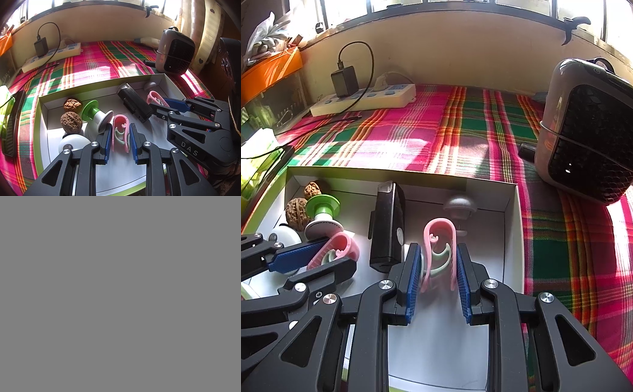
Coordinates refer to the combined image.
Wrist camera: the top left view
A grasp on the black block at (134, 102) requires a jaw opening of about 1.0 in.
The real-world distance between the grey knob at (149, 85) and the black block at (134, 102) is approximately 2.2 in.
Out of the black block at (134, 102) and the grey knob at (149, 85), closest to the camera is the black block.
